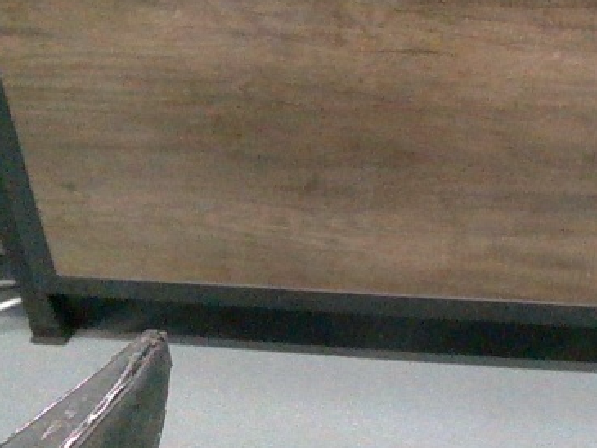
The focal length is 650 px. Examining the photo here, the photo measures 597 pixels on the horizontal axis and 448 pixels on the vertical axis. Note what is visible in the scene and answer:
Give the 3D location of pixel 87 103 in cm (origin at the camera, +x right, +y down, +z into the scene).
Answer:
(-20.0, -11.6, 64.9)

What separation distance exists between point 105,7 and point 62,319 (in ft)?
1.388

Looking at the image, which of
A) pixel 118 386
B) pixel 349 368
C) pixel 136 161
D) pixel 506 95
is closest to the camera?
pixel 118 386

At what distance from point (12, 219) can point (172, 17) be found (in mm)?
317

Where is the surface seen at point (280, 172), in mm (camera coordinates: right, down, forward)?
(-16, -51, 651)

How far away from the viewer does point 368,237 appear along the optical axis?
2.225ft

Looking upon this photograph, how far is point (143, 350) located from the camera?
95 mm

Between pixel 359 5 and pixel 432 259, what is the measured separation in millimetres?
274

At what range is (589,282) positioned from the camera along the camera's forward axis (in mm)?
657

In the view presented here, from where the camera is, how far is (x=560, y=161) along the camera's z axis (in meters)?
0.587

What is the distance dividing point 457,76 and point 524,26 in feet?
0.230

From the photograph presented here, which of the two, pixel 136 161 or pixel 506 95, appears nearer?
pixel 506 95

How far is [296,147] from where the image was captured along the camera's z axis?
63.2 cm

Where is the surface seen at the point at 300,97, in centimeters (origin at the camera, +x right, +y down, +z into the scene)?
(0.3, -11.7, 60.2)

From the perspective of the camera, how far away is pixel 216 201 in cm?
68.6

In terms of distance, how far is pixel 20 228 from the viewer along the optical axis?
2.484 ft

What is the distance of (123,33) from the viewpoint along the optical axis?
1.972 ft

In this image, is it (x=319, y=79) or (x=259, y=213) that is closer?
(x=319, y=79)

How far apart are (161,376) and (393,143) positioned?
53.1 cm

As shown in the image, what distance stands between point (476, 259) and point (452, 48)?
0.230 m

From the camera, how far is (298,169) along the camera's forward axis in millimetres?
645

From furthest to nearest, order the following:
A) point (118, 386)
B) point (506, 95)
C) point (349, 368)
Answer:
1. point (349, 368)
2. point (506, 95)
3. point (118, 386)
